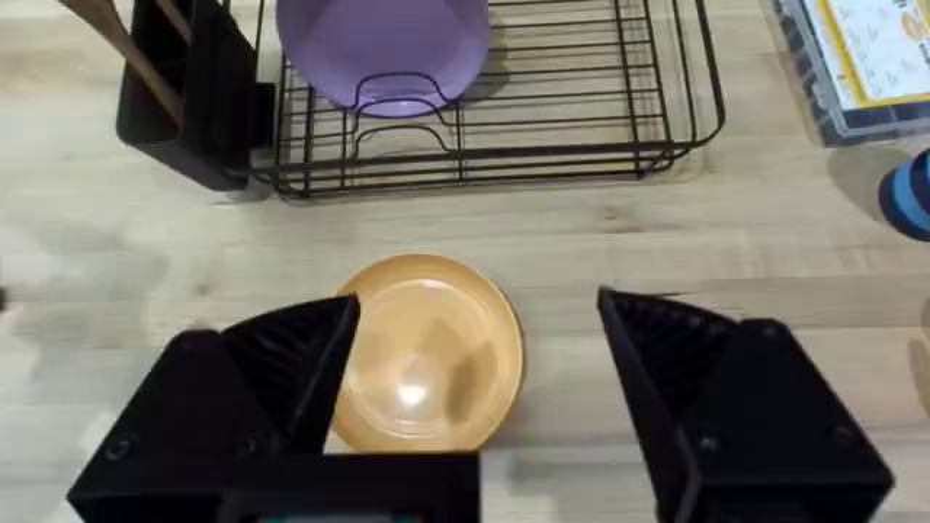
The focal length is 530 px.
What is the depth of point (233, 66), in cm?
45.8
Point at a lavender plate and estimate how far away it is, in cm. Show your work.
Position in the image: (388, 55)
Edge pixels: (289, 58), (484, 58)
Apparent span = 484 - 289 = 195 px
Real span ≈ 16.9 cm
Distance from the camera = focal length · real span / apparent span = 530 · 16.9 / 195 = 45.9 cm
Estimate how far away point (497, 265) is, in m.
0.479
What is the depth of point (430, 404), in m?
0.446
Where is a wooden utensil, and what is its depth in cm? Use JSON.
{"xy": [102, 21], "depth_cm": 38.4}
